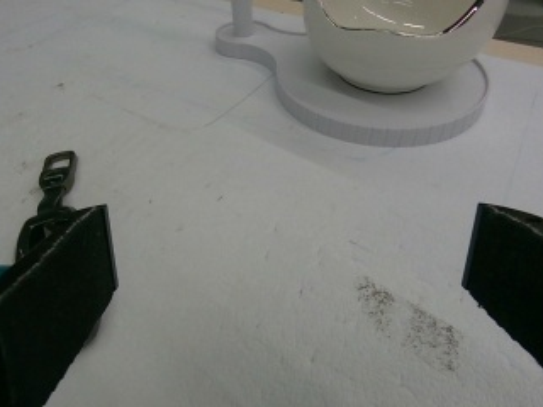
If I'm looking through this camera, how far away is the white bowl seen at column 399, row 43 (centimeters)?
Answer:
About 23.0 cm
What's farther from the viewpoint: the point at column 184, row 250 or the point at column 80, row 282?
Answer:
The point at column 184, row 250
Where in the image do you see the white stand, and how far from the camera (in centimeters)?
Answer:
column 399, row 116, 26.9 cm
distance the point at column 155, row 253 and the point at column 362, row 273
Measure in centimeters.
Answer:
About 11.2 cm
